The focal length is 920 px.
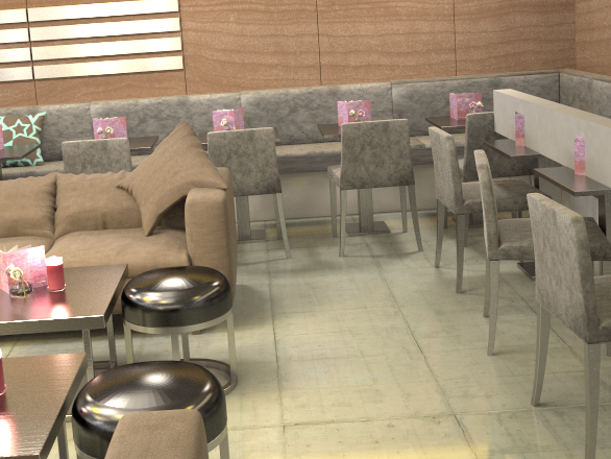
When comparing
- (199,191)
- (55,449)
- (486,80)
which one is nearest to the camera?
(55,449)

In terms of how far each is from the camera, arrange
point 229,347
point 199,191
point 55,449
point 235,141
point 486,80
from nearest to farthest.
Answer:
1. point 55,449
2. point 229,347
3. point 199,191
4. point 235,141
5. point 486,80

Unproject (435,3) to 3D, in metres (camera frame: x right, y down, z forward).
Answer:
(0.92, -1.59, 6.45)

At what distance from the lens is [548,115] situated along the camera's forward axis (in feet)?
13.9

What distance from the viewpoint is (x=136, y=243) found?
4171mm

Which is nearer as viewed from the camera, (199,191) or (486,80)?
(199,191)

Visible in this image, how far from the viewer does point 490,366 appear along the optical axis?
3658mm

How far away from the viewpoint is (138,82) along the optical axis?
6.45m

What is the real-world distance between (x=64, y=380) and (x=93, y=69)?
414 centimetres

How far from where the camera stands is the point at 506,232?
12.5 feet

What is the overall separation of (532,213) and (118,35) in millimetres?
4098

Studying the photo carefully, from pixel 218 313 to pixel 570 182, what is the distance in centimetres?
149

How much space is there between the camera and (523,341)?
3.89 m

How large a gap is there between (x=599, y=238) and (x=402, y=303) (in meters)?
1.08

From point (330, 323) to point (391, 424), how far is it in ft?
3.39

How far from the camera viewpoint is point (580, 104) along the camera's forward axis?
6111 millimetres

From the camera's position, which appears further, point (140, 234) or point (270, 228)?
point (270, 228)

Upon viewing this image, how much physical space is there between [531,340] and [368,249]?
5.35 ft

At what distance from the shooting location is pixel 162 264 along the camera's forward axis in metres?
4.03

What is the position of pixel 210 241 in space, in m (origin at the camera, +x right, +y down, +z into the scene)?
(-0.42, 0.05, 4.02)

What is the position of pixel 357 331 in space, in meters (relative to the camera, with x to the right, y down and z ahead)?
(0.22, 0.44, 4.10)

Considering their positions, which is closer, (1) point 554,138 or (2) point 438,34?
(1) point 554,138

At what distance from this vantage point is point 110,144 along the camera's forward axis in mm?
5051
